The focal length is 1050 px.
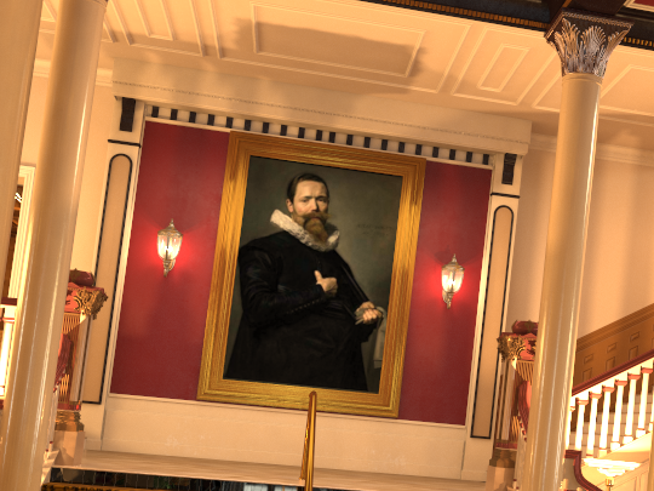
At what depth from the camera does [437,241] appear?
46.0ft

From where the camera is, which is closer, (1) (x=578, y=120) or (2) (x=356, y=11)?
(1) (x=578, y=120)

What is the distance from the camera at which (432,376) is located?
1374 cm

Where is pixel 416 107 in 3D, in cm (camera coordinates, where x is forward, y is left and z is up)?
(1389, -115, 178)

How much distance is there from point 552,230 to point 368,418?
5.24 meters

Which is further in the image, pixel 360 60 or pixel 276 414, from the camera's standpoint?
pixel 276 414

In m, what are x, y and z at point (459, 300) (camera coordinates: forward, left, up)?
(13.91, -1.77, -0.71)

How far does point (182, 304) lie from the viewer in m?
13.8

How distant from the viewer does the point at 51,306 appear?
8826 mm

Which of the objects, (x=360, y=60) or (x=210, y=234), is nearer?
(x=360, y=60)

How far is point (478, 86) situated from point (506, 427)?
4.61 metres

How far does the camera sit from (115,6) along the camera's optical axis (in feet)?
39.5

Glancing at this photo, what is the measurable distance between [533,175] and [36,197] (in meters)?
7.53

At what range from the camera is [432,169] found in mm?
14175

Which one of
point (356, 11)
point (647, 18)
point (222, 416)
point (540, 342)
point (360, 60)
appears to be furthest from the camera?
point (222, 416)

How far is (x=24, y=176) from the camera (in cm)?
1416

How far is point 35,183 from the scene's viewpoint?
901 cm

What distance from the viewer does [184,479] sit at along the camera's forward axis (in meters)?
9.70

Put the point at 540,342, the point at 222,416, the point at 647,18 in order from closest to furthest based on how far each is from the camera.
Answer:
the point at 540,342, the point at 647,18, the point at 222,416

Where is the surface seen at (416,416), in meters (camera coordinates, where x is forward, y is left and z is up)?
(13.64, -1.19, -2.23)

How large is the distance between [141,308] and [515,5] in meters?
6.35

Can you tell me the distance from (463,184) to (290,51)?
301 cm

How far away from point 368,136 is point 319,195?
3.36 ft
